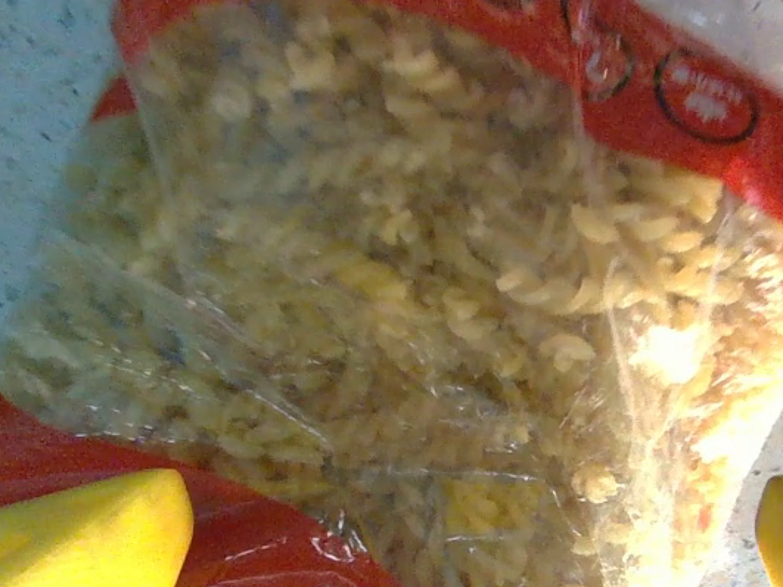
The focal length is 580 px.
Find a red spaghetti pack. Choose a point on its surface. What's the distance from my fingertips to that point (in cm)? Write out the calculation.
Where the fingertips would meet: at (470, 505), depth ≈ 9.3 cm
Red spaghetti pack: at (438, 249), depth ≈ 9.7 cm
Ahead = object depth − fingertip depth = 9.7 − 9.3 = 0.4 cm
Right of the fingertips ≈ -0.5 cm
Down from the fingertips ≈ -4.2 cm
Straight-line distance = √(ahead² + right² + down²) = √(0.4² + (-0.5)² + (-4.2)²) = 4.2 cm
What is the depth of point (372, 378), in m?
0.10
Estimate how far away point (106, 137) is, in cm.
10.4
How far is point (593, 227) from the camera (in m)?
0.10
